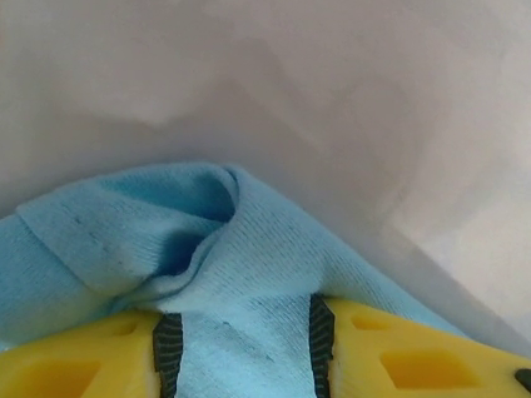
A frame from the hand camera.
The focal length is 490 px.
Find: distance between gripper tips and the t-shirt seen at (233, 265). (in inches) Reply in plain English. Straight-line range from the fingertips to the t-shirt seen at (233, 265): 0.8 in.
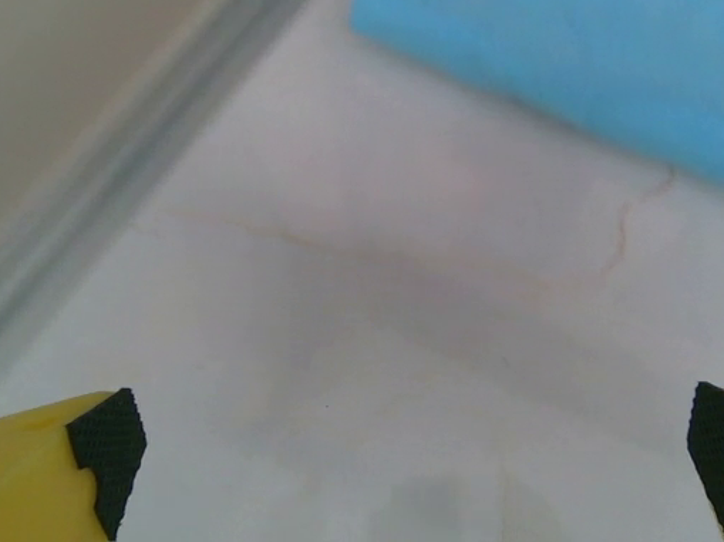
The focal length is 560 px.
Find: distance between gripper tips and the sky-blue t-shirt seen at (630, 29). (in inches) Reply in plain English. Straight-line range from the fingertips to the sky-blue t-shirt seen at (630, 29): 8.4 in.
